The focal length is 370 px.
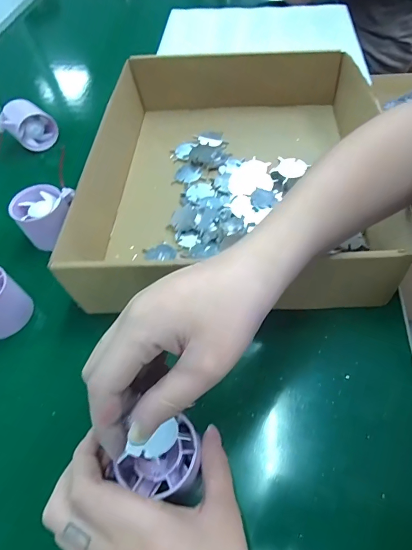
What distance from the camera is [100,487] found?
231 millimetres

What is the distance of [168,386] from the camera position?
8.07 inches

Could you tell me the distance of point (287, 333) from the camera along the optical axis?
0.34m

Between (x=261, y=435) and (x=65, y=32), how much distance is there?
2.17 metres

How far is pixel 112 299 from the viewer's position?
1.148ft

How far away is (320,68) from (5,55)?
1666 mm

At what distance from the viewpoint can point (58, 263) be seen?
0.32 m

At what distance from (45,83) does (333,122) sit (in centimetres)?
174.8

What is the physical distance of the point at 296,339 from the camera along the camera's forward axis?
1.088ft

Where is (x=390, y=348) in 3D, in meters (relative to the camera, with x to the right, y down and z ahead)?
(0.165, 0.065, 0.315)

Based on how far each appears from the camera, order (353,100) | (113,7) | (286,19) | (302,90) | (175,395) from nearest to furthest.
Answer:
1. (175,395)
2. (353,100)
3. (302,90)
4. (286,19)
5. (113,7)

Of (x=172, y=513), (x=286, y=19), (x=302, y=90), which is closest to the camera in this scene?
(x=172, y=513)

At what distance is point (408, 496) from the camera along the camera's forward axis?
0.850 feet

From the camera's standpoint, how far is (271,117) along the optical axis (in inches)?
20.59

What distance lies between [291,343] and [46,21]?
2.11 meters

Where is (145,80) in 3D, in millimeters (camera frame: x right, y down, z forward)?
(-81, -272, 521)

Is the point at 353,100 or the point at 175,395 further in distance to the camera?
the point at 353,100

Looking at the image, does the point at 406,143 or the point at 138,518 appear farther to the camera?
the point at 406,143

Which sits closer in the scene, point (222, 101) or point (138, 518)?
point (138, 518)

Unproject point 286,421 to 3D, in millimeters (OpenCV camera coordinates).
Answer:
(66, 117, 299)

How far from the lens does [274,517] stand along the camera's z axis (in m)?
0.26

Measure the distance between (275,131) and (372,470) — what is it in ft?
1.39

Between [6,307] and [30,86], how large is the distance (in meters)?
1.76
